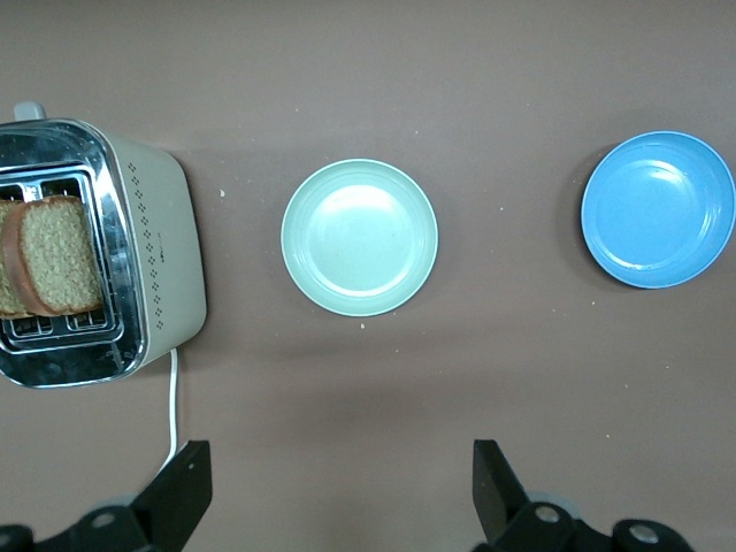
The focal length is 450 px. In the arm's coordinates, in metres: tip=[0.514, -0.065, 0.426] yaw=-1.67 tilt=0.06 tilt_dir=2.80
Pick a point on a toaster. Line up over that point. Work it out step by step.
Toaster: at (129, 184)
Going straight down, the gripper lands at: (369, 281)
Gap right in the image ≈ -0.226 m
Gap up in the image ≈ 0.118 m
Image right, in the arm's axes = (cos(yaw), sin(yaw)) = (cos(-1.67), sin(-1.67)) = (-0.099, -0.995)
Image up, in the arm's axes = (-sin(yaw), cos(yaw)) = (0.995, -0.099)
Move = gap right × image right + gap up × image up = -0.226 × (-0.099, -0.995) + 0.118 × (0.995, -0.099) = (0.140, 0.213) m
Target = tip + move = (0.514, -0.065) + (0.140, 0.213) = (0.654, 0.148) m
Distance to move = √(0.140² + 0.213²) = 0.255 m
Already lined up (within 0.02 m)? 0.255 ≥ 0.02, so no
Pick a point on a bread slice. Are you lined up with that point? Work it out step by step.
Bread slice: at (47, 244)
Going straight down, the gripper lands at: (369, 281)
Gap right in the image ≈ -0.275 m
Gap up in the image ≈ 0.065 m
Image right, in the arm's axes = (cos(yaw), sin(yaw)) = (cos(-1.67), sin(-1.67)) = (-0.099, -0.995)
Image up, in the arm's axes = (-sin(yaw), cos(yaw)) = (0.995, -0.099)
Move = gap right × image right + gap up × image up = -0.275 × (-0.099, -0.995) + 0.065 × (0.995, -0.099) = (0.092, 0.267) m
Target = tip + move = (0.514, -0.065) + (0.092, 0.267) = (0.606, 0.202) m
Distance to move = √(0.092² + 0.267²) = 0.282 m
Lined up (within 0.02 m)? 0.282 ≥ 0.02, so no
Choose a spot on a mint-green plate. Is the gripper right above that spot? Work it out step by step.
Mint-green plate: at (359, 229)
Going straight down, the gripper lands at: (369, 281)
Gap right in the image ≈ -0.012 m
Gap up in the image ≈ 0.067 m
Image right, in the arm's axes = (cos(yaw), sin(yaw)) = (cos(-1.67), sin(-1.67)) = (-0.099, -0.995)
Image up, in the arm's axes = (-sin(yaw), cos(yaw)) = (0.995, -0.099)
Move = gap right × image right + gap up × image up = -0.012 × (-0.099, -0.995) + 0.067 × (0.995, -0.099) = (0.068, 0.005) m
Target = tip + move = (0.514, -0.065) + (0.068, 0.005) = (0.582, -0.060) m
Distance to move = √(0.068² + 0.005²) = 0.068 m
Lined up (within 0.02 m)? 0.068 ≥ 0.02, so no
